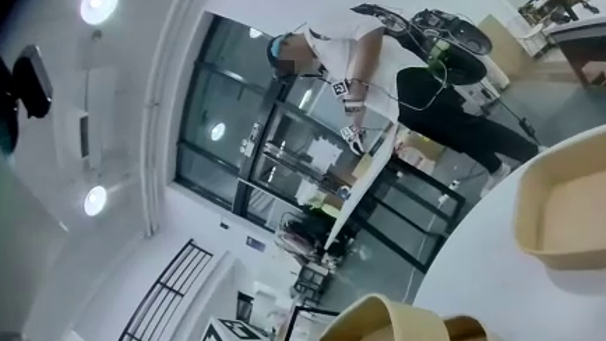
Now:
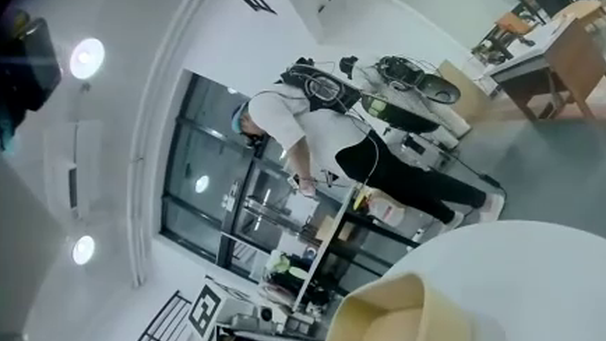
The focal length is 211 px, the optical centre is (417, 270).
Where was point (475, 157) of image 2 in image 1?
[519, 112]
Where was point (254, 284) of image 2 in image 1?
[271, 232]
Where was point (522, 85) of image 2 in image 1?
[580, 49]
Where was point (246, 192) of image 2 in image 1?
[266, 137]
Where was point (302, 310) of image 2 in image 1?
[317, 261]
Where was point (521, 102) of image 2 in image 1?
[577, 65]
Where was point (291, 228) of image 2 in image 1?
[311, 176]
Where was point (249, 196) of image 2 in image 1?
[269, 141]
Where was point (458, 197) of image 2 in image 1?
[507, 150]
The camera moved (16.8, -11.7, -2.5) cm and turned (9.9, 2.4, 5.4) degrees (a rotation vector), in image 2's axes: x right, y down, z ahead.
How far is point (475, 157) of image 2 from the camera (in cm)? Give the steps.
Match in image 1: (519, 112)
Lens distortion: too large to triangulate
Estimated depth ≈ 176.0 cm
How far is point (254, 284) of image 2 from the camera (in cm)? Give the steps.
Match in image 1: (271, 232)
Lens distortion: too large to triangulate
Estimated depth ≈ 394.8 cm
